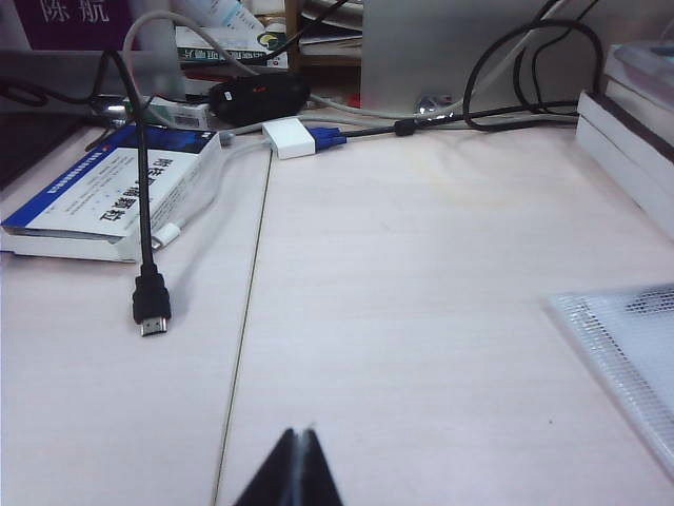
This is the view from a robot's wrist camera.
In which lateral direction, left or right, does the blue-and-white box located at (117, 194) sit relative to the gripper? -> left
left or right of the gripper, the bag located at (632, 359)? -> right
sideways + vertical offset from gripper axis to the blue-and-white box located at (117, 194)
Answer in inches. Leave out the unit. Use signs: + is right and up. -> (-6.4, -2.2)
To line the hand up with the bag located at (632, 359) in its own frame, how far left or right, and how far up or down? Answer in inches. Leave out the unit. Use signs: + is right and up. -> (6.6, -4.0)
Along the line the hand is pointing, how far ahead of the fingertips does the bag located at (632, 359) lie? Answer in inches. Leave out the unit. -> 5.6
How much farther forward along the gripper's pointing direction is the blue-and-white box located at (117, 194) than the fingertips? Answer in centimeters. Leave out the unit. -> 26.7
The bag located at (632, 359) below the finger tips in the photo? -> no
